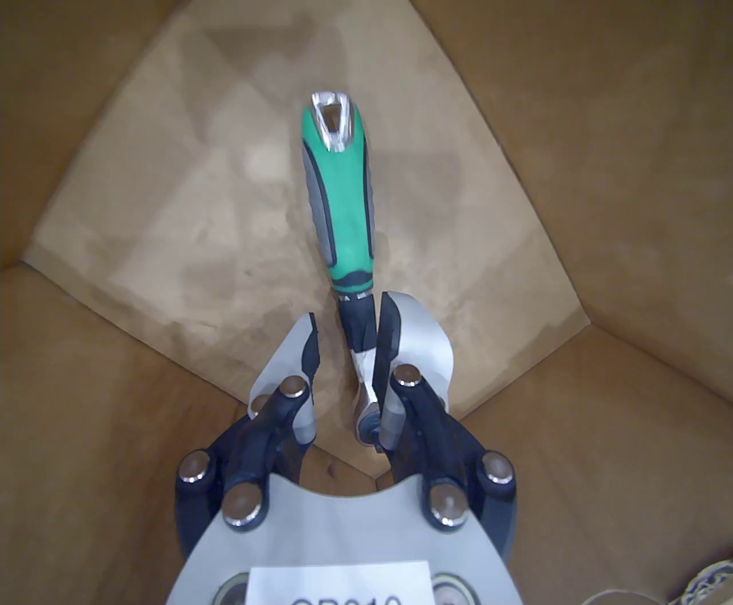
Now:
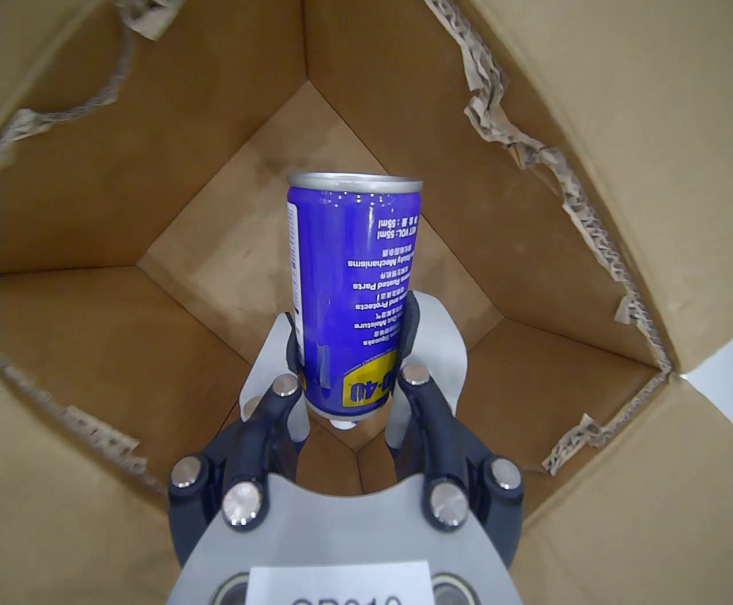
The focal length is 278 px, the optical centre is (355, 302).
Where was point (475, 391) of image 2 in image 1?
[551, 432]
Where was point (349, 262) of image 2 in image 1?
moved
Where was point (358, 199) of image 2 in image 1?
moved
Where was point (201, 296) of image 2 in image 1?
[139, 306]
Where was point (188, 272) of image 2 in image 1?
[108, 272]
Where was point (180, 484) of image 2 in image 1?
on the gripper
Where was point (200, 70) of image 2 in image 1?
out of view
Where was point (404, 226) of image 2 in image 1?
moved
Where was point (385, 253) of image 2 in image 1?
moved
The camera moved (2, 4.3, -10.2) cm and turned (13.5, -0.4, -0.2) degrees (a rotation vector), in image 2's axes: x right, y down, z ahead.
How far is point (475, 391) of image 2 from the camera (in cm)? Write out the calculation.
In image 1: (551, 432)
Lens distortion: too large to triangulate
Estimated depth ≈ 25.2 cm
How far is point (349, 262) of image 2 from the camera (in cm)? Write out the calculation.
In image 1: it moved, so can't triangulate
Estimated depth ≈ 8.0 cm
